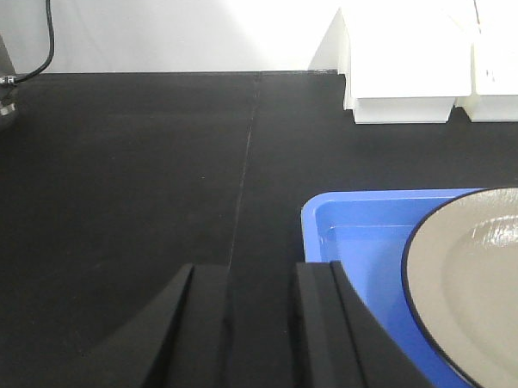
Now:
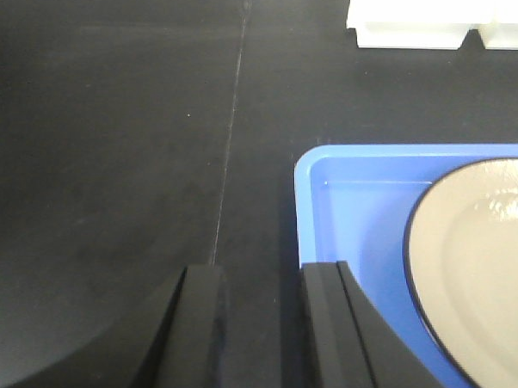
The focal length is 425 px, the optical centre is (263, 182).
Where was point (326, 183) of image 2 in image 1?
[332, 228]
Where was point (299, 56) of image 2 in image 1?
[303, 131]
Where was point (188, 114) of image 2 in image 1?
[203, 177]
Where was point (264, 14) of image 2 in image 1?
[271, 102]
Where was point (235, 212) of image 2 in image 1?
[245, 255]
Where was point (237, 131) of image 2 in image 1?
[248, 189]
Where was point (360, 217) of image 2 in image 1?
[367, 256]
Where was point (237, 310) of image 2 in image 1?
[247, 341]
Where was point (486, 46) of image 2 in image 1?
[472, 119]
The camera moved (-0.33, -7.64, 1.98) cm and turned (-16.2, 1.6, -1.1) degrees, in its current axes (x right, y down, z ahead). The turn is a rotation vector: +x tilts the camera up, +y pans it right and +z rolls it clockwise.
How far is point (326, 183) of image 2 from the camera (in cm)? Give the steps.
Match in image 1: (332, 228)
Lens distortion: small
Corrected for the turn = (332, 228) rotated by (16.2, -1.6, 1.1) degrees = (321, 108)
Shift in y = 108 - 183 = -75 px
Pixels from centre = 108 - 182 = -74 px
Depth = (focal length × move down - pixels from centre × move ahead) / shift = (425 × (-7.64) - (-74) × 1.98) / (-75) = (-3247 - (-146.52)) / (-75) = -3100.48 / (-75) = 41.3 cm
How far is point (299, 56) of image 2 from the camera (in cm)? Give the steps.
Match in image 1: (303, 131)
Lens distortion: small
Corrected for the turn = (303, 131) rotated by (16.2, -1.6, 1.1) degrees = (296, 2)
Shift in y = 2 - 56 = -54 px
Pixels from centre = 2 - 182 = -180 px
Depth = (focal length × move down - pixels from centre × move ahead) / shift = (425 × (-7.64) - (-180) × 1.98) / (-54) = (-3247 - (-356.4)) / (-54) = -2890.6 / (-54) = 53.5 cm
